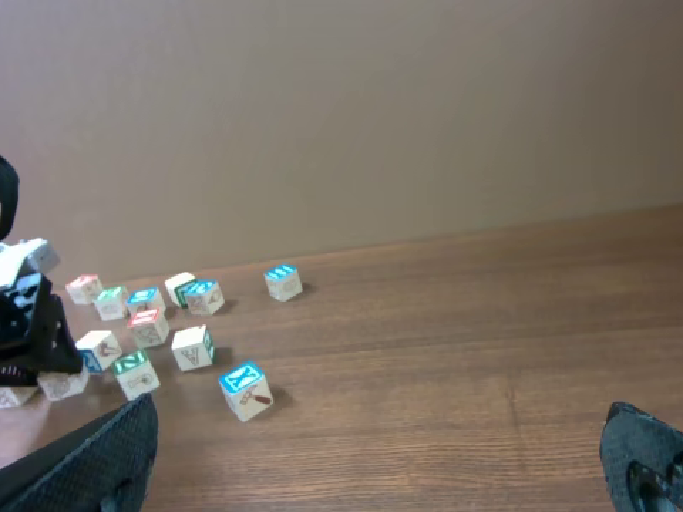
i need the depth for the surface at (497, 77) Depth: 52.9 cm.
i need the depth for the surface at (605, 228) Depth: 54.1 cm.
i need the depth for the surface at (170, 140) Depth: 61.0 cm.
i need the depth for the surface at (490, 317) Depth: 42.9 cm.
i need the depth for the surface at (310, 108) Depth: 57.1 cm.
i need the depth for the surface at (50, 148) Depth: 63.4 cm.
